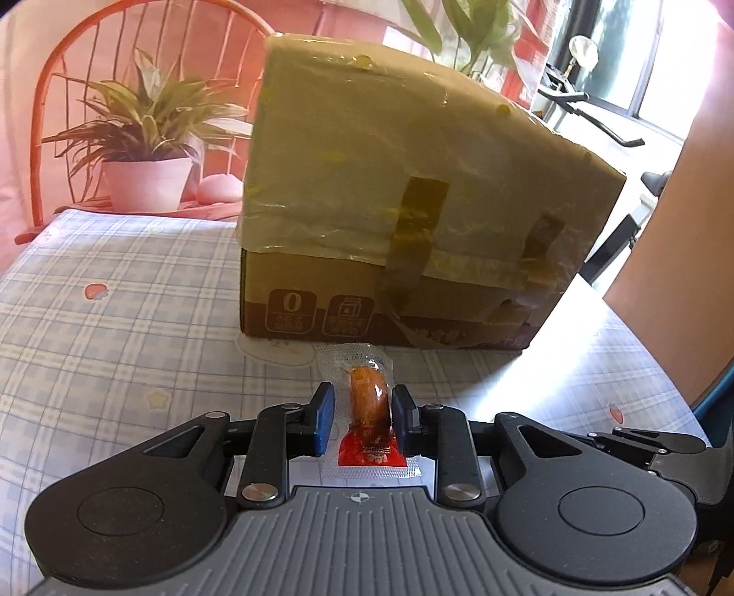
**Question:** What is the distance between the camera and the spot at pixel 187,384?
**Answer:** 21.8 centimeters

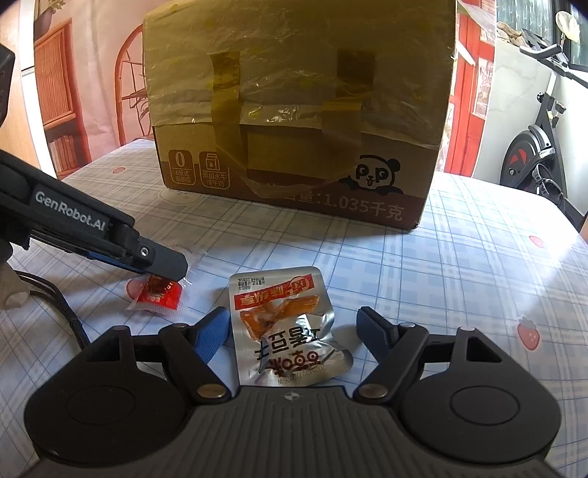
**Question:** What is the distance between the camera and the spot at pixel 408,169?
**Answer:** 20.4 centimeters

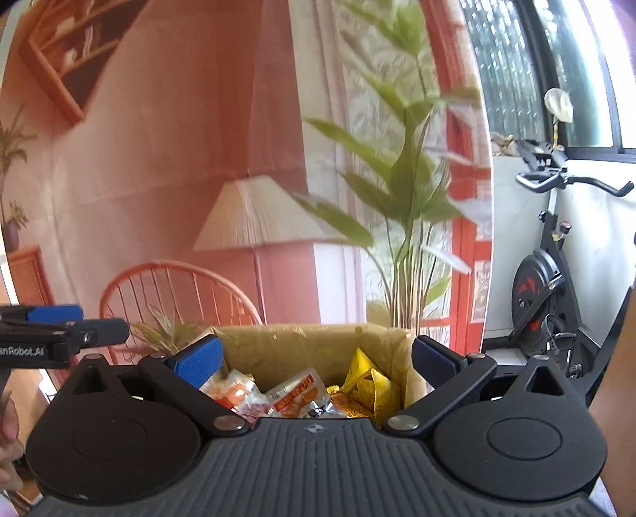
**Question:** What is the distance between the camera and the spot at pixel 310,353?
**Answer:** 39.9 centimeters

